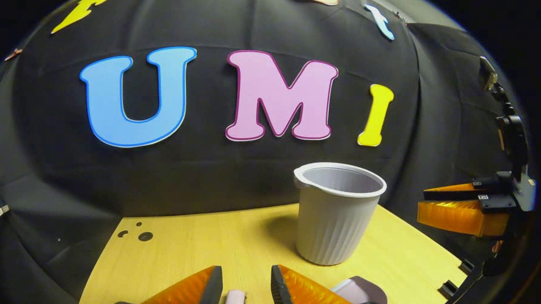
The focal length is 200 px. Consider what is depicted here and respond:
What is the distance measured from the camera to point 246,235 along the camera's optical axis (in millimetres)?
558

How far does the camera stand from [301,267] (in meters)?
0.426

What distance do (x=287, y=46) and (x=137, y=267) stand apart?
81.8cm

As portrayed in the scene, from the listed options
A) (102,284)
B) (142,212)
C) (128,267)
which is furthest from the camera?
(142,212)

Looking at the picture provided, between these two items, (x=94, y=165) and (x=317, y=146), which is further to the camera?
(x=317, y=146)

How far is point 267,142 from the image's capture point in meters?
0.523

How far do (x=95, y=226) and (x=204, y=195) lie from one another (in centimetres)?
43.0

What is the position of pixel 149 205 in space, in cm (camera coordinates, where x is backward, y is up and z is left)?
(-46.0, -16.7, 35.3)

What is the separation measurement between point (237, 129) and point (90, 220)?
0.593 meters

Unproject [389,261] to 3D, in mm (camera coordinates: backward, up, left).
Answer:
(-407, -345, -377)

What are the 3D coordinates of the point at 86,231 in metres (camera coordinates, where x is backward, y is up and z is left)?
(-0.373, -0.278, 0.632)

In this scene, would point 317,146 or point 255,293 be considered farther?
point 317,146

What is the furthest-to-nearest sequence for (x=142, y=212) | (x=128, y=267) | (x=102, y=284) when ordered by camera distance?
(x=142, y=212), (x=128, y=267), (x=102, y=284)

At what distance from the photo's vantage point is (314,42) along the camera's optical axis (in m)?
0.487

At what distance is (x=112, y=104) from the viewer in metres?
0.341

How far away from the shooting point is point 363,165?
666 mm

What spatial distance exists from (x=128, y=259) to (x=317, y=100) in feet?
2.533

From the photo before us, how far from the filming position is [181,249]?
1.509ft

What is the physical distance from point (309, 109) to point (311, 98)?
0.035m

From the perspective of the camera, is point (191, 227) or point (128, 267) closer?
point (128, 267)

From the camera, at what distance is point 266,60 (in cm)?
45.5

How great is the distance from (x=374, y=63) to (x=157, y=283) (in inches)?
41.24

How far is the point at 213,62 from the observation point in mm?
414
